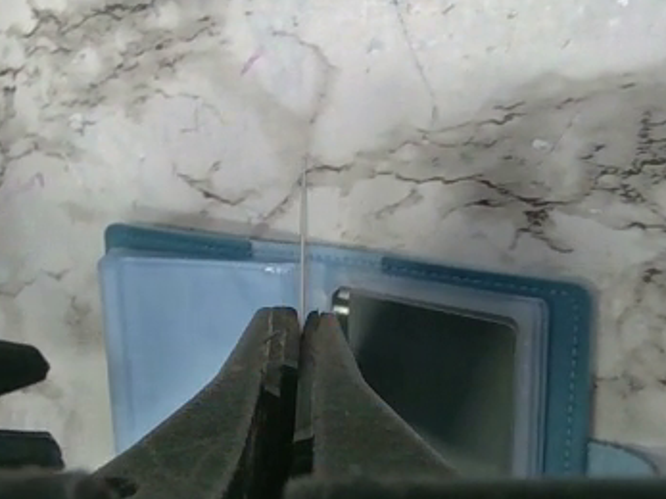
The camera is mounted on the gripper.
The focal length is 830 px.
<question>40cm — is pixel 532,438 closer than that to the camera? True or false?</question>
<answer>True</answer>
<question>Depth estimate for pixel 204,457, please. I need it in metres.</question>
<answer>0.083m</answer>
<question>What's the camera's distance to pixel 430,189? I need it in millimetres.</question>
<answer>219mm</answer>
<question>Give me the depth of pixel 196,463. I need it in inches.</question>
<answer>3.2in</answer>
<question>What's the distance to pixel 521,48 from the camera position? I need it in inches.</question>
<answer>7.8in</answer>
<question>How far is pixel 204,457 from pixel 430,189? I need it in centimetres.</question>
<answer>14.6cm</answer>
